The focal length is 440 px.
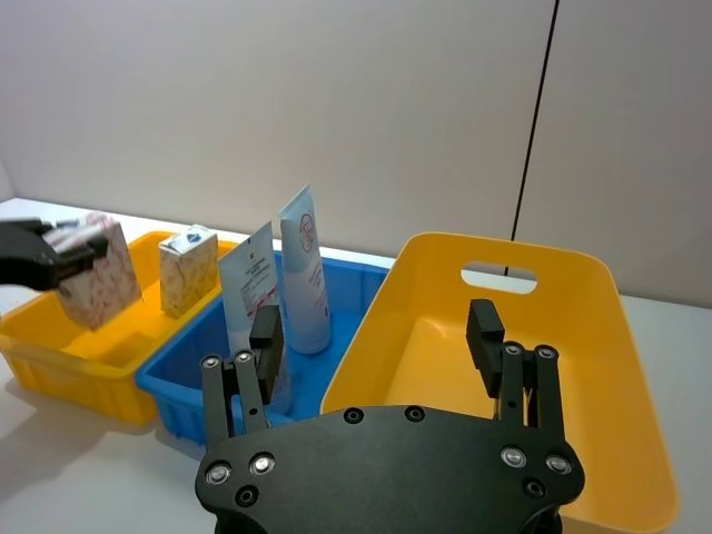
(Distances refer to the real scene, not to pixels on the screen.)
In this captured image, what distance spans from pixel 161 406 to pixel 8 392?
0.187 meters

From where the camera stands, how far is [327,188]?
607 mm

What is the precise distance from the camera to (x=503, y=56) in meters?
0.452

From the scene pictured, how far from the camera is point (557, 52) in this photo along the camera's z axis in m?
0.434

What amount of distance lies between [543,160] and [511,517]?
46.5 centimetres

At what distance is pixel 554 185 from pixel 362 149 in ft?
0.771

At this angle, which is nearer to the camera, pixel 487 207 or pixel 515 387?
pixel 515 387

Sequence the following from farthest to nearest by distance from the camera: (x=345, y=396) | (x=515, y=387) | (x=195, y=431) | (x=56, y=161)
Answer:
(x=56, y=161) > (x=195, y=431) > (x=345, y=396) > (x=515, y=387)

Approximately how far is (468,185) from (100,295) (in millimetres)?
413

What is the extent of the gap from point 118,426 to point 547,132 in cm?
51.5

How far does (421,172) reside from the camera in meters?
0.549

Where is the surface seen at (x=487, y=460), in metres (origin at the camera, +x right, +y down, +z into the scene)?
(0.033, 0.049, 0.109)

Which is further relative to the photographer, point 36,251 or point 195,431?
point 195,431

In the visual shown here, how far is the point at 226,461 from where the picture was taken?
11.6 cm

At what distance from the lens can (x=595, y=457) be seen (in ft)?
1.023

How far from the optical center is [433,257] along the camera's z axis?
1.484ft

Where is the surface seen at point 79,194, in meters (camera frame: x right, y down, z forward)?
(-0.499, -0.127, 0.776)

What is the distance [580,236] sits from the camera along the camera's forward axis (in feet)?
1.709

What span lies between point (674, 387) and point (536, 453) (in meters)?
0.403

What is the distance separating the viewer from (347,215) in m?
0.619

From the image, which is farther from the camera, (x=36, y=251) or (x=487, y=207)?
(x=487, y=207)

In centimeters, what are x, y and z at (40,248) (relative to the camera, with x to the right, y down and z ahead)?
(-23.1, -1.2, 31.5)

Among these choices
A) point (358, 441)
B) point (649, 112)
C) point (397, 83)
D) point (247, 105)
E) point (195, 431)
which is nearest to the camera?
point (358, 441)
